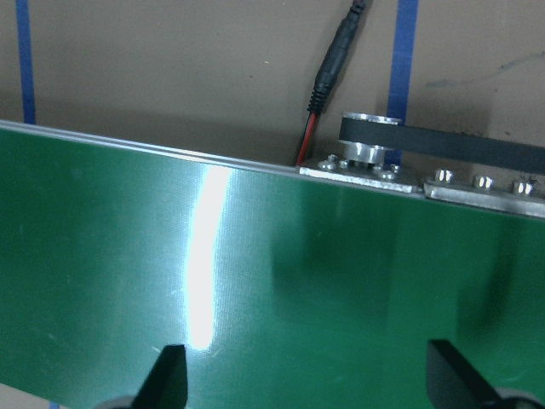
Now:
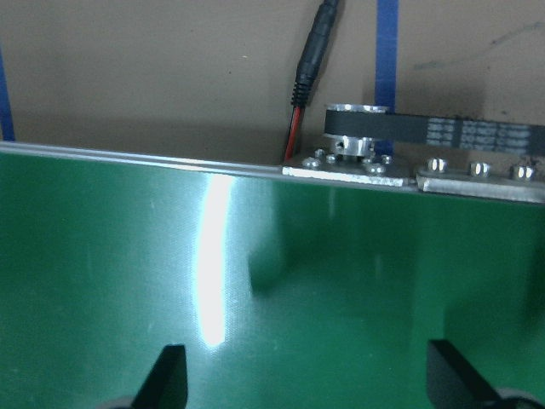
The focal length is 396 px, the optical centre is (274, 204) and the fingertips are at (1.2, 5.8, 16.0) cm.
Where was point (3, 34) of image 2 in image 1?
[32, 24]
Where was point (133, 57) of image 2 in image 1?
[159, 55]
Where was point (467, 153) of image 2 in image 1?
[471, 167]
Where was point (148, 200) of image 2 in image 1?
[159, 189]
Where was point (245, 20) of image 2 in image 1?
[270, 28]
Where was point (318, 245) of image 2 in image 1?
[324, 242]
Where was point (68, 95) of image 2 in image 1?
[92, 86]
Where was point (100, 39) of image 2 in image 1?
[127, 35]
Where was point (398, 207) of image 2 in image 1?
[406, 211]
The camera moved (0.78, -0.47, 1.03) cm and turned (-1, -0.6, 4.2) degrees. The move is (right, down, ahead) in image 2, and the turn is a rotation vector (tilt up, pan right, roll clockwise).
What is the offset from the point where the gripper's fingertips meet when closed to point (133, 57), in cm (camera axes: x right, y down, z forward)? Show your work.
Same point in image 1: (159, 55)
Lens distortion: small
Corrected for the turn = (159, 55) rotated by (1, 0.6, -4.2) degrees = (152, 56)
Disparity in x = 152 - 133 = 19 px
Pixels from centre = 152 - 274 = -122 px
Depth = (focal length × move right - pixels from centre × move ahead) / disparity = (396 × 0.78 - (-122) × 1.03) / 19 = (308.88 - (-125.66)) / 19 = 434.54 / 19 = 22.9 cm
Right of the camera = (x - centre x) × depth / focal length = (133 - 274) × 22.9 / 396 = -8.2 cm
Down from the camera = (y - centre y) × depth / focal length = (57 - 204) × 22.9 / 396 = -8.5 cm
From the fingertips = (right, down, depth) - fingertips = (-8.2, -8.5, 22.9) - (1.2, 5.8, 16.0) = (-9.4, -14.3, 6.9) cm
Between the fingers? no
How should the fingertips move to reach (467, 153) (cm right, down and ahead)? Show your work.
Same point in image 1: (471, 167)
Lens distortion: small
Corrected for the turn = (471, 167) rotated by (1, 0.6, -4.2) degrees = (473, 145)
Disparity in y = 145 - 153 = -8 px, too small to triangulate
Depth by eye ≈ 20.0 cm
Right of the camera = (x - centre x) × depth / focal length = (467 - 274) × 20.0 / 396 = 9.7 cm
Down from the camera = (y - centre y) × depth / focal length = (153 - 204) × 20.0 / 396 = -2.6 cm
From the fingertips = (right, down, depth) - fingertips = (9.7, -2.6, 20.0) - (1.2, 5.8, 16.0) = (8.5, -8.4, 4.0) cm
Between the fingers? no
